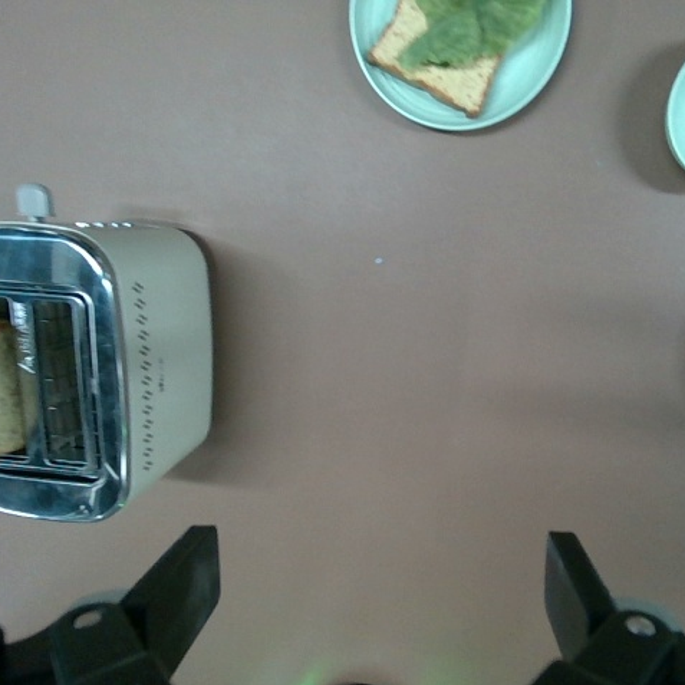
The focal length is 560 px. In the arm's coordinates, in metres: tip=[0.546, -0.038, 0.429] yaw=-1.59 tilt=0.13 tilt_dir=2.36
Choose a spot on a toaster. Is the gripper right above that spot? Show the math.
Toaster: pixel (105, 300)
Going straight down, the gripper lands at: (445, 335)
Gap right in the image ≈ -0.251 m
Gap up in the image ≈ 0.056 m
Image right, in the arm's axes = (cos(yaw), sin(yaw)) = (cos(-1.59), sin(-1.59)) = (-0.019, -1.000)
Image up, in the arm's axes = (-sin(yaw), cos(yaw)) = (1.000, -0.019)
Move = gap right × image right + gap up × image up = -0.251 × (-0.019, -1.000) + 0.056 × (1.000, -0.019) = (0.061, 0.250) m
New position = tip + move = (0.546, -0.038) + (0.061, 0.250) = (0.607, 0.212) m
Distance to move = √(0.061² + 0.250²) = 0.257 m
Lined up (within 0.02 m)? 0.257 ≥ 0.02, so no
